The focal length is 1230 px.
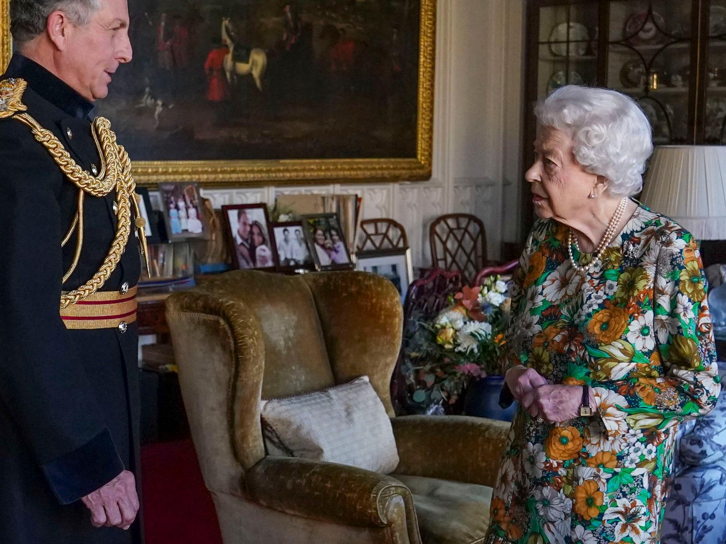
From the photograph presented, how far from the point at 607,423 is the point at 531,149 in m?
6.42

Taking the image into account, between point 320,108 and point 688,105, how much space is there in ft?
7.07

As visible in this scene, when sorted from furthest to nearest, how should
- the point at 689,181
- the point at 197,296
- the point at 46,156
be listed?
the point at 689,181, the point at 197,296, the point at 46,156

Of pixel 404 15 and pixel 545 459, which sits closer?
pixel 545 459

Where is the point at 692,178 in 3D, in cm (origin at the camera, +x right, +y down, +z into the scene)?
(132, -37, 499)

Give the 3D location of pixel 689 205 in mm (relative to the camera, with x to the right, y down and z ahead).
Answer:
(1302, -263, 4970)

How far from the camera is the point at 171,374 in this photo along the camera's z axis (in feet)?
19.8

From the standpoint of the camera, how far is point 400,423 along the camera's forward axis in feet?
11.9

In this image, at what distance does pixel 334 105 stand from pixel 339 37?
1.30 ft

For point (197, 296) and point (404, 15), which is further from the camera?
point (404, 15)

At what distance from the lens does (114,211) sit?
2154mm

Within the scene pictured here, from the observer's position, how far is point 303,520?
3.10m

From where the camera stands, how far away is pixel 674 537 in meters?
4.42

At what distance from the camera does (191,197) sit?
20.3 feet

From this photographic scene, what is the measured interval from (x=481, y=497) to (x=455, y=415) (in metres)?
0.52

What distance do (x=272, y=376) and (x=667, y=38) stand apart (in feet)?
15.8

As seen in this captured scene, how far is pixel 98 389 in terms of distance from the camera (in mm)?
2143

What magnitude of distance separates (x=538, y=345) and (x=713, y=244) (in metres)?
5.05

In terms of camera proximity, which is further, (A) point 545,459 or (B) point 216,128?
(B) point 216,128

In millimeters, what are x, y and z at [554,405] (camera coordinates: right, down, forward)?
(350, 245, 2262)

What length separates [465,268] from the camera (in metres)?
8.06

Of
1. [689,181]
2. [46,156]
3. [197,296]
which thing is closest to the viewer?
[46,156]

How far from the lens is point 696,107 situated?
7245 mm
